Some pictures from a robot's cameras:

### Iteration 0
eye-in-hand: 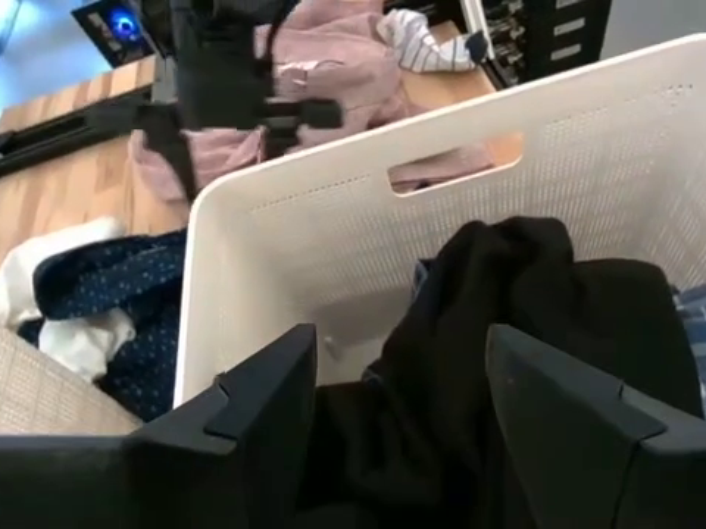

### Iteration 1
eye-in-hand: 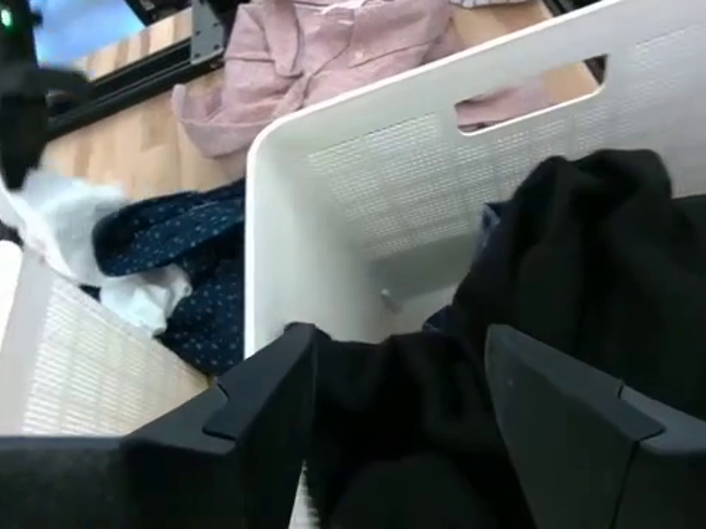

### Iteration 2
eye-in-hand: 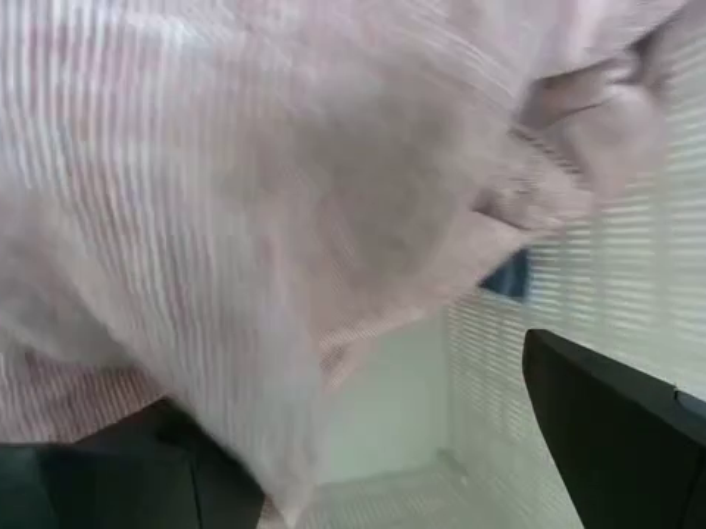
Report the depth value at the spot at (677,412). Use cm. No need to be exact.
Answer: Approximately 7 centimetres.
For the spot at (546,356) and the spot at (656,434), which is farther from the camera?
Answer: The spot at (546,356).
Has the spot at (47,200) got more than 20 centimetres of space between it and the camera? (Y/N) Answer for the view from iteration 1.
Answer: Y.
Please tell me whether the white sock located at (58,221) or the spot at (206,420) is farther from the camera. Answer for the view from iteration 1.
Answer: The white sock located at (58,221).
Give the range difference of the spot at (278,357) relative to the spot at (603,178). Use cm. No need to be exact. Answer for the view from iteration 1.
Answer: Approximately -12 centimetres.
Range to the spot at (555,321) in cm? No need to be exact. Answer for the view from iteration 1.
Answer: Approximately 19 centimetres.
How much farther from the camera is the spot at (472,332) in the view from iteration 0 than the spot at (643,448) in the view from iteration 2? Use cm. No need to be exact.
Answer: 15 centimetres.
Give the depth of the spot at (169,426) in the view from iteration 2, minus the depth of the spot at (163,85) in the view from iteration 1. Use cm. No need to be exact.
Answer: -64 centimetres.
